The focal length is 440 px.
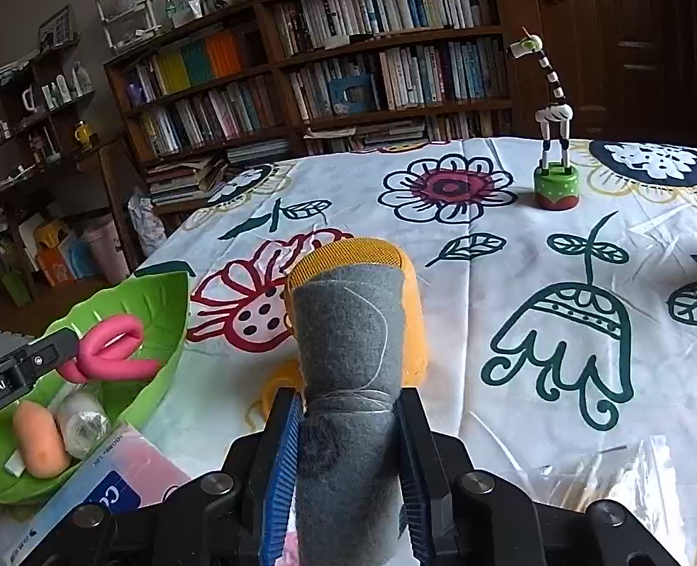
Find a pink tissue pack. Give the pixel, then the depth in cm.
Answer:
[113, 484], 17.8 cm

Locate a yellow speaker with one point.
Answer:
(411,283)

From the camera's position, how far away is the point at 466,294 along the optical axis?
309 mm

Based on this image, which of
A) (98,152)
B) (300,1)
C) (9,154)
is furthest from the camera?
(9,154)

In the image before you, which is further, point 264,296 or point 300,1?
point 300,1

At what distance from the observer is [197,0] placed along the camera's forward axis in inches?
55.25

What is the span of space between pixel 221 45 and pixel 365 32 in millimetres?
574

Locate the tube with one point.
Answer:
(110, 346)

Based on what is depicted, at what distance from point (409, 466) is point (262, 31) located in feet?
5.19

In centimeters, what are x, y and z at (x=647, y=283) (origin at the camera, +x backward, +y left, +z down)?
(-26.9, -22.1, 0.0)

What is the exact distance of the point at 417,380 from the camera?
0.823ft

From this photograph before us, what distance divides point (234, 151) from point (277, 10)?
605 millimetres

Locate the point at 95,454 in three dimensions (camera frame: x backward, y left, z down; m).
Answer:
(-0.201, 0.141, 0.095)

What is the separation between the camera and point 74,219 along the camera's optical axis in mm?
2382

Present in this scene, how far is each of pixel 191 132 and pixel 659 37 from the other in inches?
76.13

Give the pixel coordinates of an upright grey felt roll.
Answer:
[348, 375]

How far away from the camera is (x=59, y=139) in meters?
1.88

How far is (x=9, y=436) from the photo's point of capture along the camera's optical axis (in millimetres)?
257

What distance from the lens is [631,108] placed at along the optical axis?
1.30 metres

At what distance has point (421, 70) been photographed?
1.34m

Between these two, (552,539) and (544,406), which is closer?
(552,539)

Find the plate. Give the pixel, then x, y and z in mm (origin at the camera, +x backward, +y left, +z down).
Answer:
[156, 298], at (-365, 172, 14)
